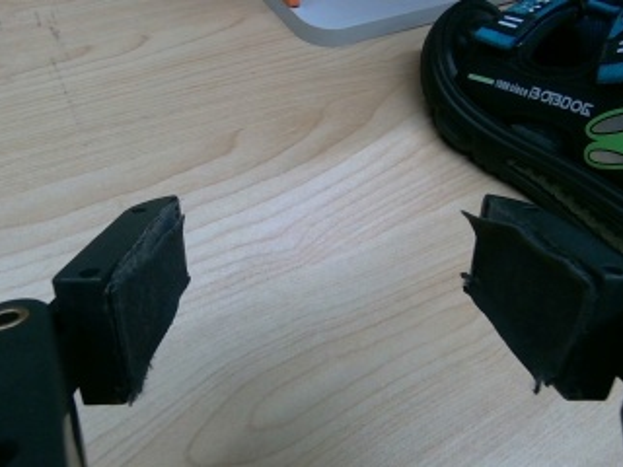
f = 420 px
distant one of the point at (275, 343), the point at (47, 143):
the point at (47, 143)
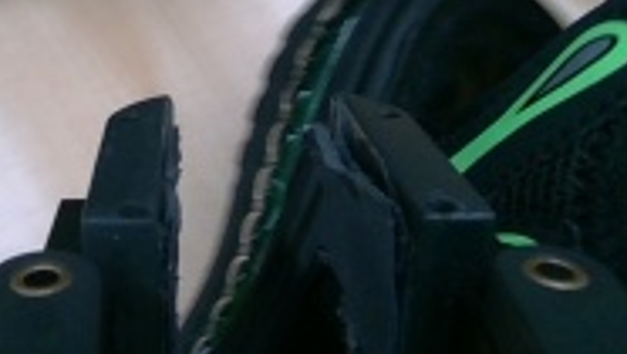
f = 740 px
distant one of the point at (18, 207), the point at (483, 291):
the point at (18, 207)
